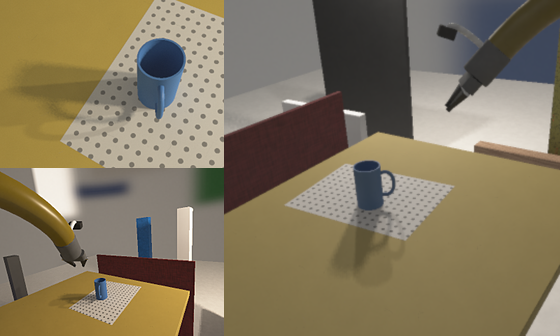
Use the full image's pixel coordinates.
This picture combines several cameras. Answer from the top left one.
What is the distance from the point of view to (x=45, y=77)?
1.666 ft

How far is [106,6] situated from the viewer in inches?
22.71

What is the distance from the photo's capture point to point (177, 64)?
40.4cm

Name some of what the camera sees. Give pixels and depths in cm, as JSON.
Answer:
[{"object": "mug", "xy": [159, 65], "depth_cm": 44.6}]

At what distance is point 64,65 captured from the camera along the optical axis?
516 mm

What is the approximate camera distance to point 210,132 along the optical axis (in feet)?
1.38

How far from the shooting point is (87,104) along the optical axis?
47.0 centimetres

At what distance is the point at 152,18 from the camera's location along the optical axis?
1.800 feet

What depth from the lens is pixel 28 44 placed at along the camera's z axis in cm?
55.1
